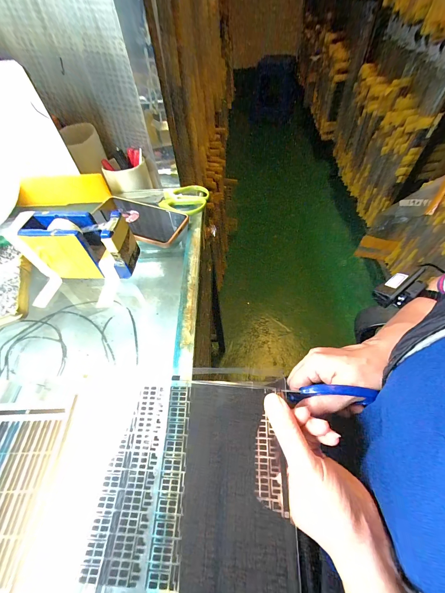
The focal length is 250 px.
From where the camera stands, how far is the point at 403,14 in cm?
101.4

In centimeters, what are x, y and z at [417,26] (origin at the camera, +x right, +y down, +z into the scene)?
(72.1, -99.8, 90.8)

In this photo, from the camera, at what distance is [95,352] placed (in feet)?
1.54

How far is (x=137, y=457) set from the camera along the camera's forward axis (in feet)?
0.72

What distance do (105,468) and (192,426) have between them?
0.268 ft

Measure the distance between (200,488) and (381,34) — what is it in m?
1.87

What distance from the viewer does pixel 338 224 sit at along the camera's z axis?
1442 mm

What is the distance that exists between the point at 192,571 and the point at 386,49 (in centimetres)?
180.7

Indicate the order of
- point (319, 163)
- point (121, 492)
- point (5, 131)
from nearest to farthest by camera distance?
point (121, 492), point (5, 131), point (319, 163)

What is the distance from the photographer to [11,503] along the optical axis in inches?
8.16

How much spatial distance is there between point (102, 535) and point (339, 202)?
5.274 ft

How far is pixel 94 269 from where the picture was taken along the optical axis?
330mm

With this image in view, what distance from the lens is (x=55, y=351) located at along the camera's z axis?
0.46 m

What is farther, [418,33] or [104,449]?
[418,33]

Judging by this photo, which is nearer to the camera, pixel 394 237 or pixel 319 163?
pixel 394 237

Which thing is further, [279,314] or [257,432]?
[279,314]

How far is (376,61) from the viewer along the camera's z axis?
47.30 inches

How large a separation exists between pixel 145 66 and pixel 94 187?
0.20 metres

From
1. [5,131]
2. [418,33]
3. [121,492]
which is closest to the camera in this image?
[121,492]

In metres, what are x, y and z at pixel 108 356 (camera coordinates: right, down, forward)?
(-0.219, 0.115, 0.470)

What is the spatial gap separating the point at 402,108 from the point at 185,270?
49.48 inches

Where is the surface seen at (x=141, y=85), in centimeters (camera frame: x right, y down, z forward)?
(-11.3, -29.4, 34.2)

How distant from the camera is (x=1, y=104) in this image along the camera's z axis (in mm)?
346
